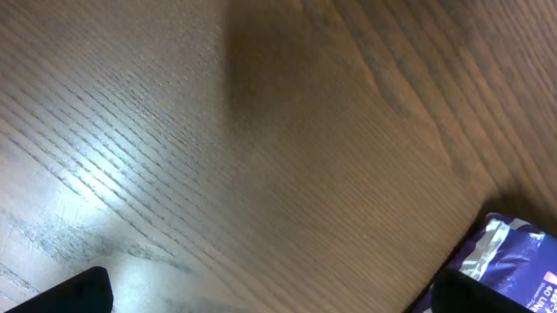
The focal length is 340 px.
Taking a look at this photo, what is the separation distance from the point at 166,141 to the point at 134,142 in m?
0.02

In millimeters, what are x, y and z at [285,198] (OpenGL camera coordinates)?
(5, -30, -241)

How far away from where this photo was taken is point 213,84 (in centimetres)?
21.3

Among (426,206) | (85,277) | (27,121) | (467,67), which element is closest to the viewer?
(85,277)

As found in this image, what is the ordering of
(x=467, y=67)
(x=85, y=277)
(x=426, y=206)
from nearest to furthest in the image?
1. (x=85, y=277)
2. (x=467, y=67)
3. (x=426, y=206)

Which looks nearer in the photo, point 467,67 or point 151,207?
point 151,207

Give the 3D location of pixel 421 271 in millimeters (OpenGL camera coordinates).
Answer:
(121, -97, -282)

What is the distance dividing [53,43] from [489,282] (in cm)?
32.3

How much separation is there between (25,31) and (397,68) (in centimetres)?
22.9

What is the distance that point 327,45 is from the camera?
22.1 cm

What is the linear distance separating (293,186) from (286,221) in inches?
1.08

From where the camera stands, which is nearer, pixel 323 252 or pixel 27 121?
pixel 27 121

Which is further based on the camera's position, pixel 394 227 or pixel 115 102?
pixel 394 227

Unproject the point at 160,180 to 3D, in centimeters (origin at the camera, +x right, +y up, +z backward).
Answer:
(-7.8, -1.6, -22.0)

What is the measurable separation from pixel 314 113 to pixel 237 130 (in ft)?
0.18

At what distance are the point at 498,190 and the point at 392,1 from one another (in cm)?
17.5

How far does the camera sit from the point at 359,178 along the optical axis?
0.25 m

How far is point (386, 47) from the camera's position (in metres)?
0.23

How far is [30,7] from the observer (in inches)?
7.23

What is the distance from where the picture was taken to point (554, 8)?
0.25 metres

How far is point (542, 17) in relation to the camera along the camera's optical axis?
0.25 m

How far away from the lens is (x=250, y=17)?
20.8cm

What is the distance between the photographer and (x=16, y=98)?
192 millimetres
